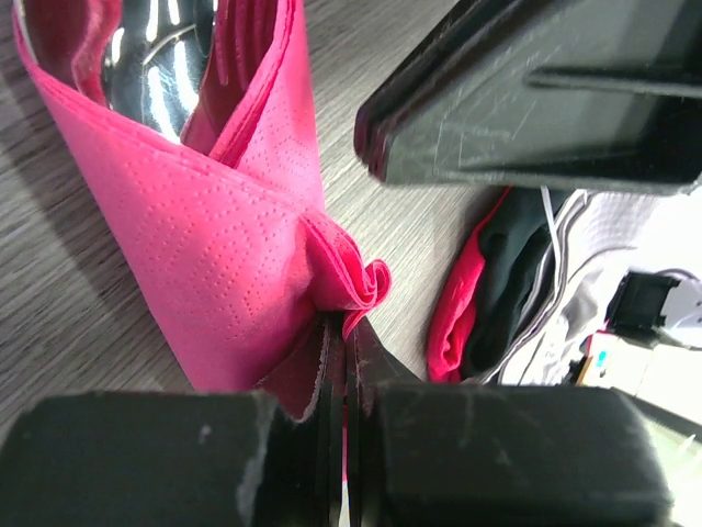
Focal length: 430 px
**Question:** Please report the distance between the lens and the spot at pixel <229, 449>.
**Answer:** 31 millimetres

**Question:** Please tell me the depth of the spot at pixel <644, 145> as seen from the camera.
**Answer:** 108 millimetres

**Question:** I need the actual distance from the spot at pixel <55, 192> to the spot at pixel <644, 145>, not the on-screen one.
**Answer:** 135 millimetres

